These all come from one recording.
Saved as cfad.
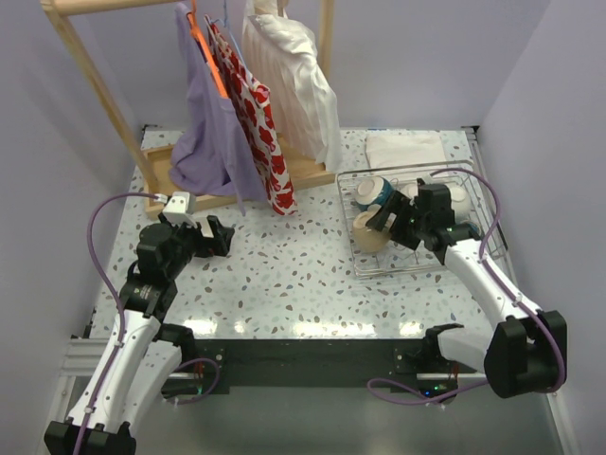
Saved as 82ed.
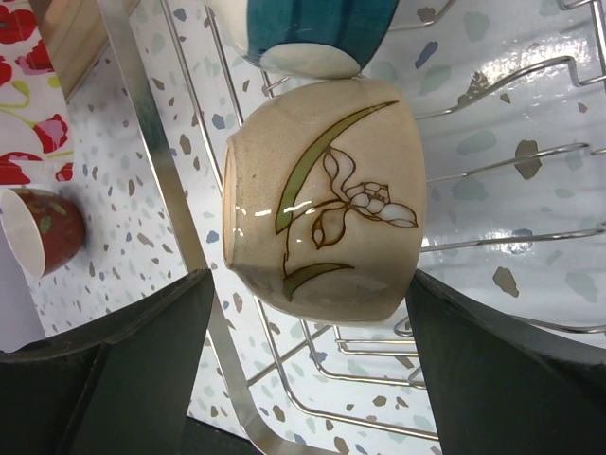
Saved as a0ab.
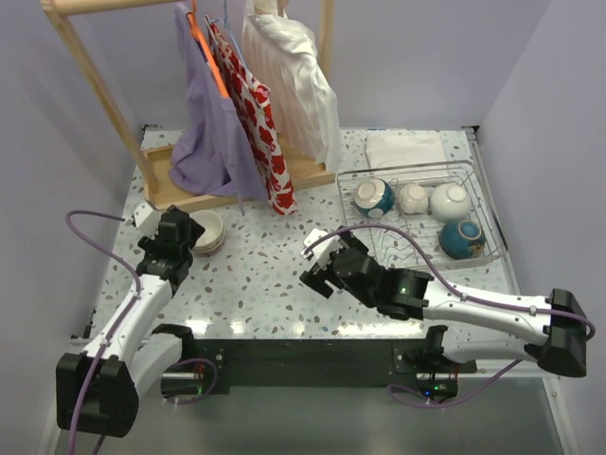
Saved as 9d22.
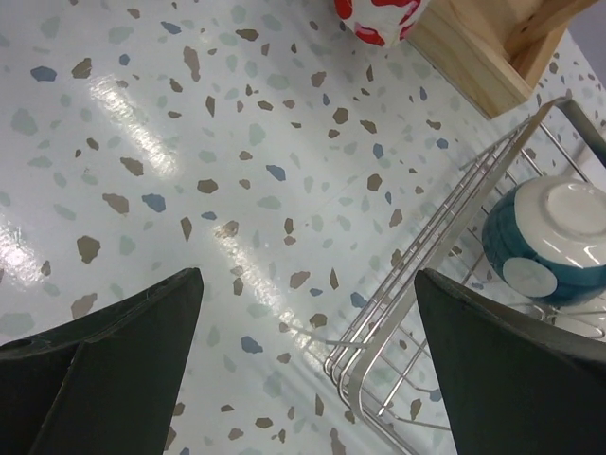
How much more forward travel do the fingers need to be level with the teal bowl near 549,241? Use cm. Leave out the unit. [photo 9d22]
9.7
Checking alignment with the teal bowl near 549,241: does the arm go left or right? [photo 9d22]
right
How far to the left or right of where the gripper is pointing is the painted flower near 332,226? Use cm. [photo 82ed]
right by 0.9
